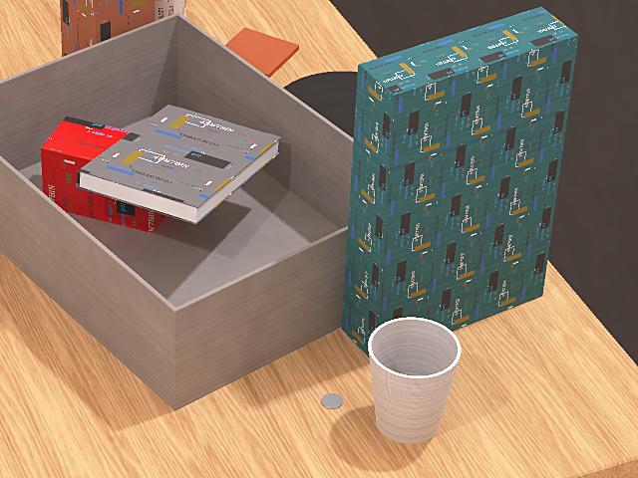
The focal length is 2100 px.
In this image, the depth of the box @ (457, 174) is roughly 1.92 m.
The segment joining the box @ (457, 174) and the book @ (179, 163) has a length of 0.30 m.
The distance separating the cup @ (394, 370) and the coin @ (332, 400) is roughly 0.07 m.
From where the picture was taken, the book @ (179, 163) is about 2.05 m away.
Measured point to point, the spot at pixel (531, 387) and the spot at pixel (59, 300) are 0.46 m apart.
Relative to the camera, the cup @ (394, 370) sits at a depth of 1.94 m.
